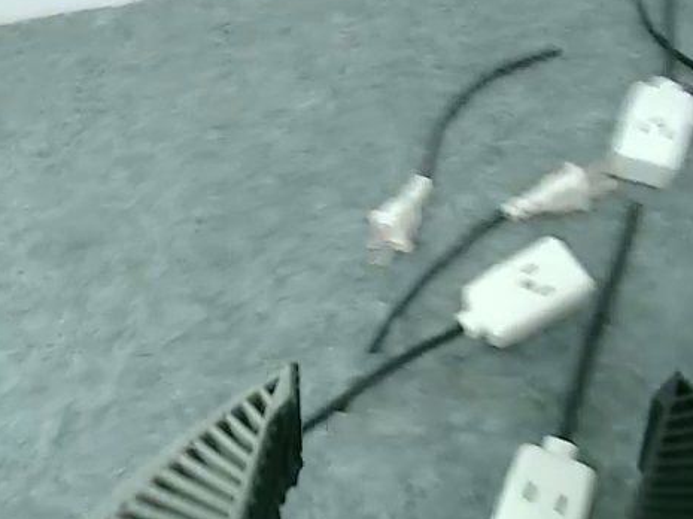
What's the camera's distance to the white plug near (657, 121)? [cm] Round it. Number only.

33

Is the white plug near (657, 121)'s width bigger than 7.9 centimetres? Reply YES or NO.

NO

